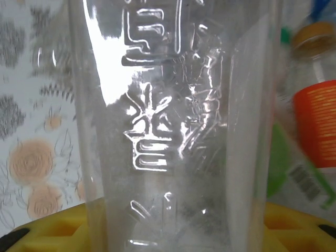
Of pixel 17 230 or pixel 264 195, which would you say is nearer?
pixel 17 230

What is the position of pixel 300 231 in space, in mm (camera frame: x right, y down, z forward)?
(38, 31, 59)

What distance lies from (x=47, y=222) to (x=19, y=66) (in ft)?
0.681

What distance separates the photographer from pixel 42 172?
189mm

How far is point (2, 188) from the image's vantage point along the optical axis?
0.183 m

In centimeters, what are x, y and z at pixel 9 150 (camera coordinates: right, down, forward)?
(-15.1, 2.3, 19.1)

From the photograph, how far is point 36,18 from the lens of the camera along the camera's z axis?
0.225 metres

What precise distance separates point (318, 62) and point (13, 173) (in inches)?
13.84

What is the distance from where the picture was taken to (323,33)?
20.4 centimetres

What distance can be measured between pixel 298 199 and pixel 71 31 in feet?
0.858

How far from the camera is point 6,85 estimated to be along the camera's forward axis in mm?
204

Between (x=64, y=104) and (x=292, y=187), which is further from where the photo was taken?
(x=64, y=104)

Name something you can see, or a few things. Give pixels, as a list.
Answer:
- clear ribbed bottle (179, 131)

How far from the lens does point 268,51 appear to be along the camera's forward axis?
202mm

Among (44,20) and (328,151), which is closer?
(328,151)

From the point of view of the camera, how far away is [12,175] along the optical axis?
0.611 feet

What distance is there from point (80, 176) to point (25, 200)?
5.1cm

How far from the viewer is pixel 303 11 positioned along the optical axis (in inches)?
9.48
